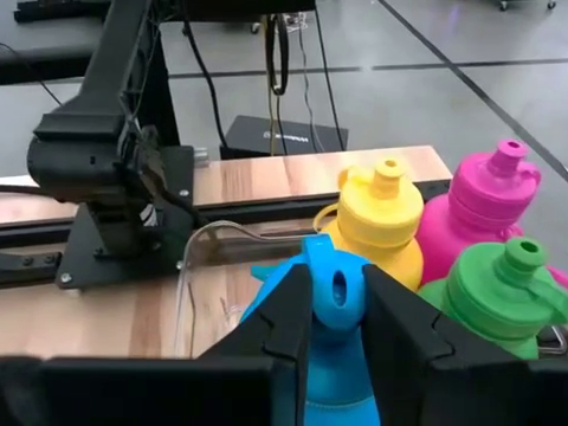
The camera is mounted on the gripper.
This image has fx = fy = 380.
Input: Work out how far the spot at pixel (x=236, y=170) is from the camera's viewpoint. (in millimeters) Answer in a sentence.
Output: The spot at pixel (x=236, y=170) has a depth from the camera of 518 mm.
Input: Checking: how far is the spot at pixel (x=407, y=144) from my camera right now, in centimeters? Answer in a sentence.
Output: The distance from the camera to the spot at pixel (x=407, y=144) is 214.1 cm.
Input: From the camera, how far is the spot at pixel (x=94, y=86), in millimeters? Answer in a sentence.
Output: In this image, the depth of the spot at pixel (x=94, y=86) is roughly 333 mm.
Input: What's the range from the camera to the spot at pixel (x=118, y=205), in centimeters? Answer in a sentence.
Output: The distance from the camera to the spot at pixel (x=118, y=205) is 34.2 cm.
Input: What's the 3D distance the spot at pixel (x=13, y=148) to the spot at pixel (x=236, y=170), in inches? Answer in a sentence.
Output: The spot at pixel (x=13, y=148) and the spot at pixel (x=236, y=170) are 82.4 in apart.
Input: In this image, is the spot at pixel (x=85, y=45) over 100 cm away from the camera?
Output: No
